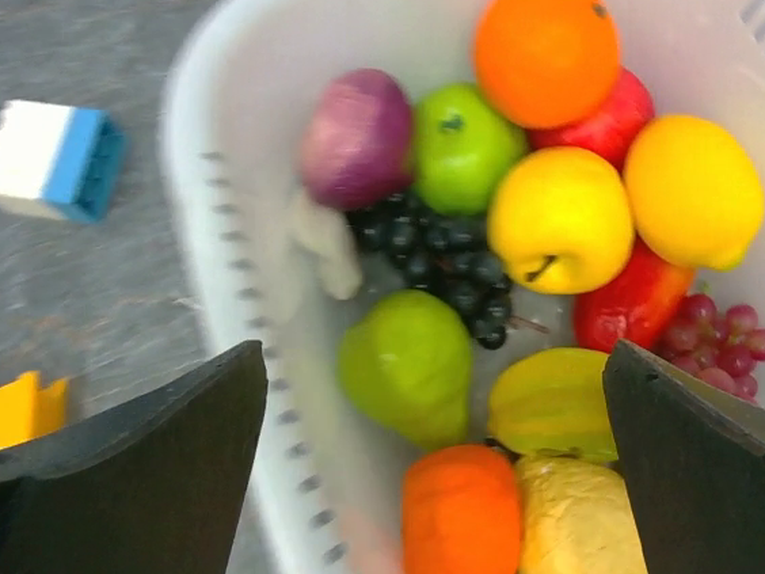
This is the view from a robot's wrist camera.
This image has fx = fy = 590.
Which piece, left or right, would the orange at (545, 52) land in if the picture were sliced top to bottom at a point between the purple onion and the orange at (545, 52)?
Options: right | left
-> right
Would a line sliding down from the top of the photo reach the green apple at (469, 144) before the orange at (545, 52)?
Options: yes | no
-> no
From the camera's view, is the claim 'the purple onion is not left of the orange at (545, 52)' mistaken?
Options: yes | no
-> yes
